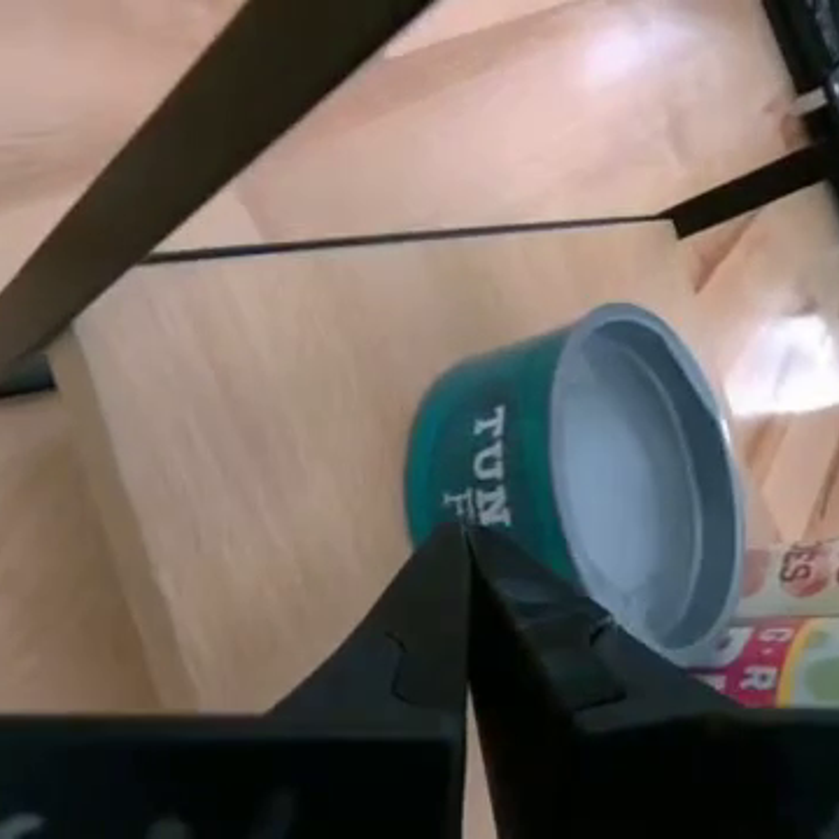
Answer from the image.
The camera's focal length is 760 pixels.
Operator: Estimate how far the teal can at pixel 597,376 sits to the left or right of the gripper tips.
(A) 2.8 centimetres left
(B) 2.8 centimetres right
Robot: B
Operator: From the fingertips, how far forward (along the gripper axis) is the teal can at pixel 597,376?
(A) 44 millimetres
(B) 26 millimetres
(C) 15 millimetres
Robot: A
